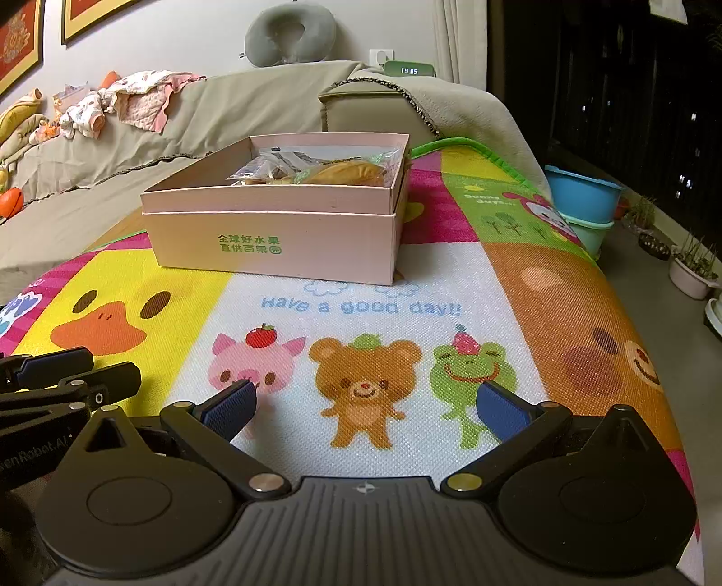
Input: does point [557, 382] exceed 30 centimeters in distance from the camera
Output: no
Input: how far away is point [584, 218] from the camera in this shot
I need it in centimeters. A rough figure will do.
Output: about 92 centimeters
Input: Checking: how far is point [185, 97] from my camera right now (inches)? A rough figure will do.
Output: about 33 inches
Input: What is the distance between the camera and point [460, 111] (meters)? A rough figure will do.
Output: about 0.37 meters
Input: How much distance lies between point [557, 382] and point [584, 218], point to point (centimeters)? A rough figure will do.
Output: about 104 centimeters
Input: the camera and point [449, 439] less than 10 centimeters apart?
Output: no
